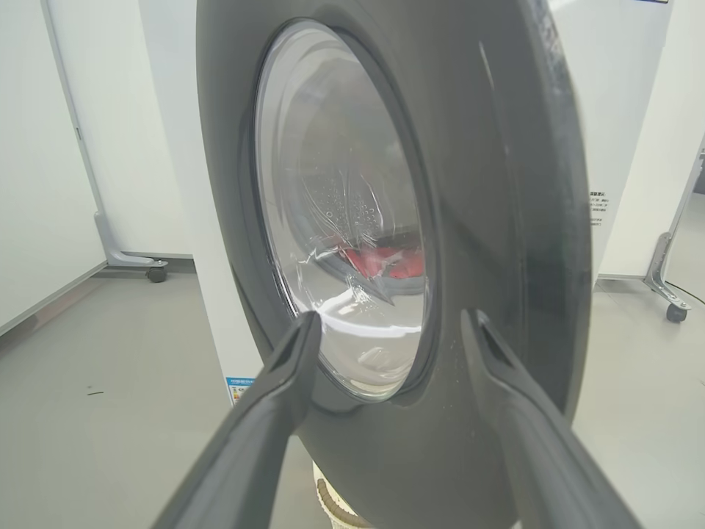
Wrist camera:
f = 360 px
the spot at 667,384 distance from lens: 66 cm
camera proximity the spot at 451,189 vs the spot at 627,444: The spot at 451,189
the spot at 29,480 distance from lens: 52 cm
